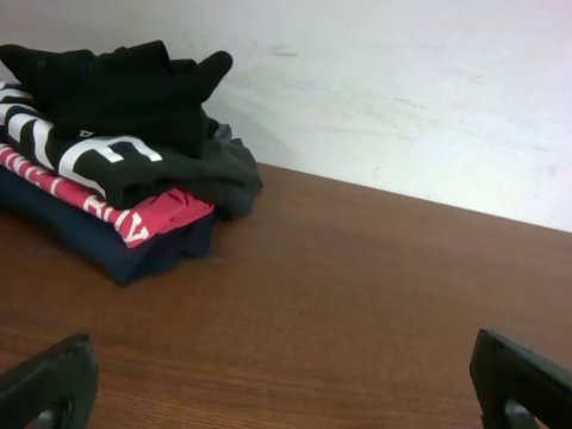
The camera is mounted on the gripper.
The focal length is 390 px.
Seen from the camera, point (399, 384) lies at a depth of 30.8 cm.
The image puts point (416, 361) at a depth of 33.3 cm.
The camera's distance to point (248, 381) comes out to 28.1 cm.
From where the picture was taken, point (358, 342) is about 33.8 cm away.
The distance separating point (399, 384) and point (358, 342) is roughly 4.7 cm.
Of point (240, 281) and point (93, 144), the lower depth value goes to point (93, 144).
